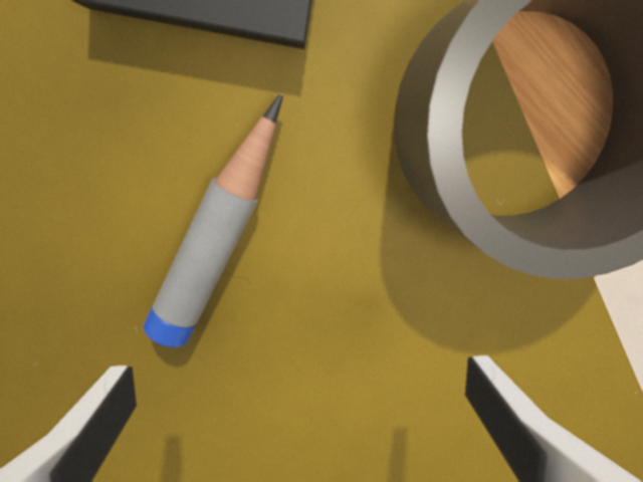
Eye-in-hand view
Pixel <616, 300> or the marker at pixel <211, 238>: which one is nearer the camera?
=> the marker at pixel <211, 238>
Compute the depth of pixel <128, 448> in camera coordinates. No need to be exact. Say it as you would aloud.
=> twenty-one centimetres
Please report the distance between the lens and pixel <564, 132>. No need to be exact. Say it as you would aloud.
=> eighteen centimetres
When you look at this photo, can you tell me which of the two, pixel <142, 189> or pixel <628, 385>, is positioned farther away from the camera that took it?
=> pixel <628, 385>
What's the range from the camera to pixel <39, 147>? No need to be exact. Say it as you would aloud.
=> seventeen centimetres
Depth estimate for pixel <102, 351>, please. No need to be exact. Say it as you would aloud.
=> nineteen centimetres
